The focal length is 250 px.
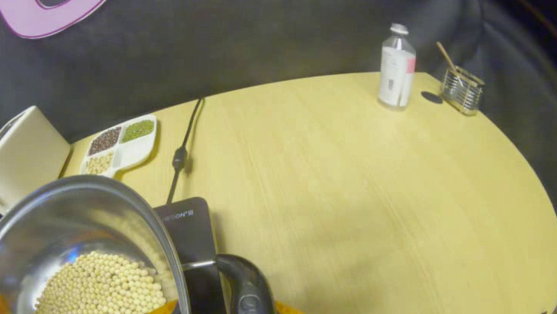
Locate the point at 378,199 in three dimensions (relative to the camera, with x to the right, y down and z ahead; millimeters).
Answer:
(130, 55, 294)

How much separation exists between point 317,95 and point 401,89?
6.81 inches

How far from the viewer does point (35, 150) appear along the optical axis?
287 mm

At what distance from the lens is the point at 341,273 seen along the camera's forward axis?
22.5 cm

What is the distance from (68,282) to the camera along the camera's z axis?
0.138m

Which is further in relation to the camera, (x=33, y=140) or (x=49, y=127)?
(x=49, y=127)

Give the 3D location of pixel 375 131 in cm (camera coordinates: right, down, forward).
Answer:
(16.4, -5.4, 39.4)

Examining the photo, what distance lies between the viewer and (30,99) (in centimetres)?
30.3

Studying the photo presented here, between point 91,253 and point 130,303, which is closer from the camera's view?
point 130,303

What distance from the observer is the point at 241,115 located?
44.8cm

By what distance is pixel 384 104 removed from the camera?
44.8cm

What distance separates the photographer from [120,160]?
354mm

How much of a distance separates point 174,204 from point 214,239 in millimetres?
67

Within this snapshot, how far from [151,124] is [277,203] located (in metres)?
0.306

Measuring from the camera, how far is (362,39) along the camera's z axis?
0.499m

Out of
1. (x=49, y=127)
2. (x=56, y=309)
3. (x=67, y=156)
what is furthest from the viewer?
(x=67, y=156)

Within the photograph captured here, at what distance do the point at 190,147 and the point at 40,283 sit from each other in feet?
1.056

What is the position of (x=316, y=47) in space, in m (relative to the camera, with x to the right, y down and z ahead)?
(0.096, -0.277, 0.495)

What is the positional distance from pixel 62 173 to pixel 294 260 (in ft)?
1.631

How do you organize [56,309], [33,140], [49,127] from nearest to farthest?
[56,309], [33,140], [49,127]

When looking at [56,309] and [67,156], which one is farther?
[67,156]

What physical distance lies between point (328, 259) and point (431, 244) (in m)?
0.136

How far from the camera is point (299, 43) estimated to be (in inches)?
18.92
